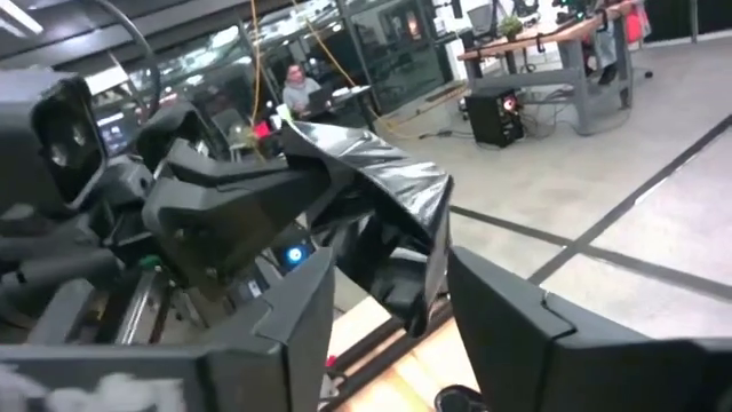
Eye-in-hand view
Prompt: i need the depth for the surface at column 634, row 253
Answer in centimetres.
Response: 175.9 centimetres.

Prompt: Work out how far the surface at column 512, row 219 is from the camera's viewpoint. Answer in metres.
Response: 2.377 metres.

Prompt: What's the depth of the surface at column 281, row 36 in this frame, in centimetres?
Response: 471.7 centimetres.

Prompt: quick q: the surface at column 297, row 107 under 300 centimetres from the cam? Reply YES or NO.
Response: NO.

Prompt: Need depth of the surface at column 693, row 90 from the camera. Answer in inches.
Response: 118.3 inches.

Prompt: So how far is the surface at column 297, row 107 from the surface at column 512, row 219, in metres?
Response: 3.135 metres.

